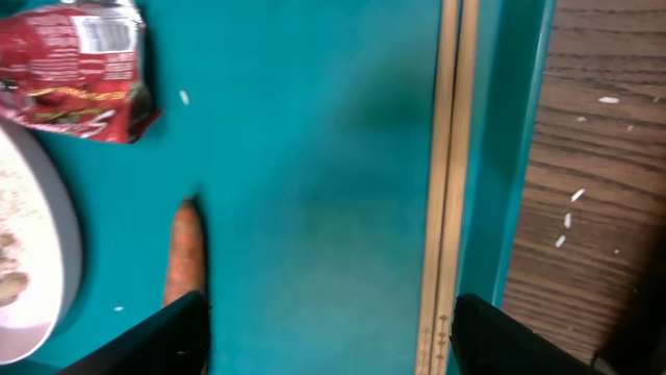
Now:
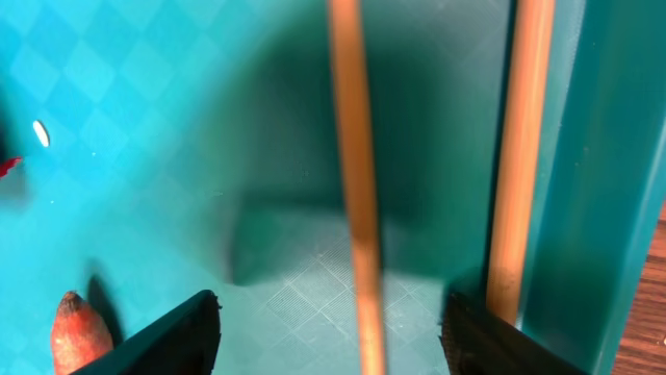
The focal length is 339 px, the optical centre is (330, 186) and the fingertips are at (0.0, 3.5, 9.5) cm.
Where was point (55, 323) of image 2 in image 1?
[175, 215]
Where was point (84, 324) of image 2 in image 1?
[191, 219]
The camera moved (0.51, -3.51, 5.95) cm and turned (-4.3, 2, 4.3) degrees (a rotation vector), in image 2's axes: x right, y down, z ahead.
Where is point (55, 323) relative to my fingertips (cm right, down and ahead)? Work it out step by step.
In image 1: (175, 215)
Lens distortion: small
Corrected for the turn = (175, 215) rotated by (4.3, -2, -4.3) degrees = (163, 202)
Disparity in y = 202 − 323 = -121 px
Pixels from centre = 202 − 186 = 16 px
Depth = (focal length × move down − pixels from centre × move ahead) / disparity = (339 × (-3.51) − 16 × 5.95) / (-121) = (-1189.89 − 95.2) / (-121) = -1285.09 / (-121) = 10.6 cm
Right of the camera = (x − centre x) × depth / focal length = (55 − 330) × 10.6 / 339 = -8.6 cm
Down from the camera = (y − centre y) × depth / focal length = (323 − 186) × 10.6 / 339 = 4.3 cm
From the fingertips = (right, down, depth) − fingertips = (-8.6, 4.3, 10.6) − (0.0, 3.5, 9.5) = (-8.6, 0.8, 1.1) cm
Would closing now pinch that exact spot? no
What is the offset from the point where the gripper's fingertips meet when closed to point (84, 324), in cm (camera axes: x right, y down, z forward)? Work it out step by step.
In image 1: (191, 219)
Lens distortion: small
Corrected for the turn = (191, 219) rotated by (4.3, -2, -4.3) degrees = (180, 205)
Disparity in y = 205 − 324 = -119 px
Pixels from centre = 205 − 186 = 19 px
Depth = (focal length × move down − pixels from centre × move ahead) / disparity = (339 × (-3.51) − 19 × 5.95) / (-119) = (-1189.89 − 113.05) / (-119) = -1302.94 / (-119) = 10.9 cm
Right of the camera = (x − centre x) × depth / focal length = (84 − 330) × 10.9 / 339 = -7.9 cm
Down from the camera = (y − centre y) × depth / focal length = (324 − 186) × 10.9 / 339 = 4.4 cm
From the fingertips = (right, down, depth) − fingertips = (-7.9, 4.4, 10.9) − (0.0, 3.5, 9.5) = (-7.9, 0.9, 1.4) cm
Would closing now pinch that exact spot? no
